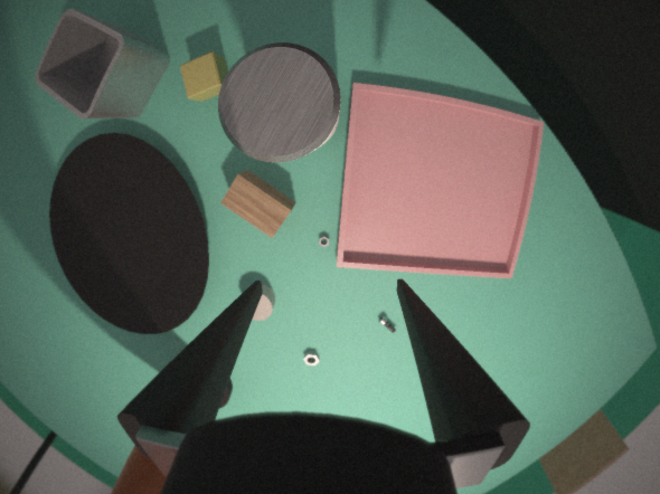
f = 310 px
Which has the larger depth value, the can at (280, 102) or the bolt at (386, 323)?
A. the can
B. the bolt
B.
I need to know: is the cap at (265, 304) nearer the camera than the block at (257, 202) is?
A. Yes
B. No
B.
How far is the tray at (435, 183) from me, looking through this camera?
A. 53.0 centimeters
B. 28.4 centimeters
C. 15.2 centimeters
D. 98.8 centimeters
B.
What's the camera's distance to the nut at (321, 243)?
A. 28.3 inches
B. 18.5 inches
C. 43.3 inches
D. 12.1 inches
D.
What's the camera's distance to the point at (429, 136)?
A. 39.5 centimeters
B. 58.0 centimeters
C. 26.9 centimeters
C.
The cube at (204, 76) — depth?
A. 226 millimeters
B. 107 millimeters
A.
